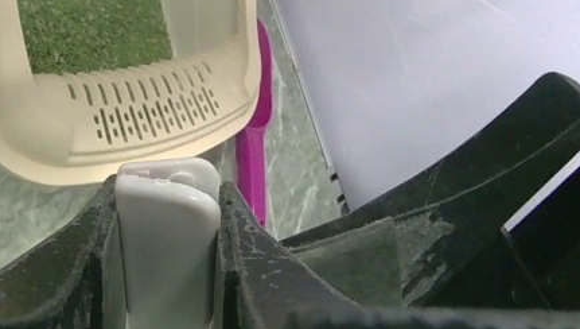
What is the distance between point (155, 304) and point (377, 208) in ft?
0.266

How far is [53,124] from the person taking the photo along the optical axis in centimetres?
33.2

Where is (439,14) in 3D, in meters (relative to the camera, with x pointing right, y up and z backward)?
(0.163, 0.167, -0.664)

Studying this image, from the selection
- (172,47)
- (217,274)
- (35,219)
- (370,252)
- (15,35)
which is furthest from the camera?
(172,47)

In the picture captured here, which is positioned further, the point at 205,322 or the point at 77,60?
the point at 77,60

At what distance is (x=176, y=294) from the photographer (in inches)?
5.11

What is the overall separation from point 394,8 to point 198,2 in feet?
0.852

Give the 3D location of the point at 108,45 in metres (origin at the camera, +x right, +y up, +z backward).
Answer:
(-0.157, 0.102, -0.480)

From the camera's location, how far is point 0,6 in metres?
0.301

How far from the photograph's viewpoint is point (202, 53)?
1.564 ft

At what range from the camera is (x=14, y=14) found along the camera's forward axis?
307 mm

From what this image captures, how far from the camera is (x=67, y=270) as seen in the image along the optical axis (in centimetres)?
8.4

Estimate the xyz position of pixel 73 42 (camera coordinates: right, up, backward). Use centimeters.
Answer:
(-17.5, 9.8, -44.6)

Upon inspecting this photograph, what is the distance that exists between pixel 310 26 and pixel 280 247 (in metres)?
0.678

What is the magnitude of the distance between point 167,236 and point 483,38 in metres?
0.594

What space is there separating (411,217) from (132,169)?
9.1 cm

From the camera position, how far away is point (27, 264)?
0.085 meters

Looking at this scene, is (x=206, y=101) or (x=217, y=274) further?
(x=206, y=101)

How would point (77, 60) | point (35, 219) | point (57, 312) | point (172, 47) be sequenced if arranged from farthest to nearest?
1. point (172, 47)
2. point (77, 60)
3. point (35, 219)
4. point (57, 312)

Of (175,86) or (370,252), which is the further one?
(175,86)

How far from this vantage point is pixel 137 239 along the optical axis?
122 mm

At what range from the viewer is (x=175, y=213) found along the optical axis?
0.121 meters
